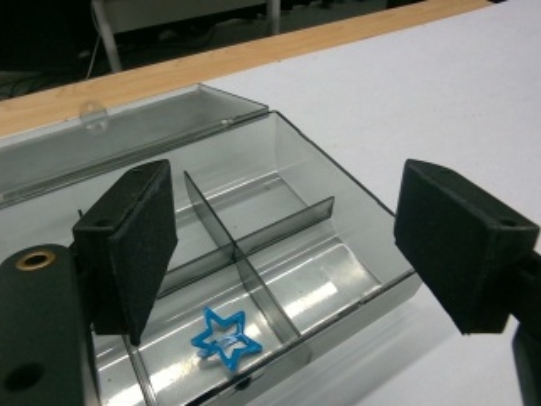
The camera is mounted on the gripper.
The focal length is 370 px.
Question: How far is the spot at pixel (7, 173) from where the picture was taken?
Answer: That's 23.2 cm.

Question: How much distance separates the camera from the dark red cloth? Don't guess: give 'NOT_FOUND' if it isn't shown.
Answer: NOT_FOUND

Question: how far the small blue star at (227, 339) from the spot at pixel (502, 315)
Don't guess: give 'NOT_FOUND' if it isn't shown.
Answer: roughly 11.5 cm

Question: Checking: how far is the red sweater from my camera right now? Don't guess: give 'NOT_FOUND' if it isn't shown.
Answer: NOT_FOUND

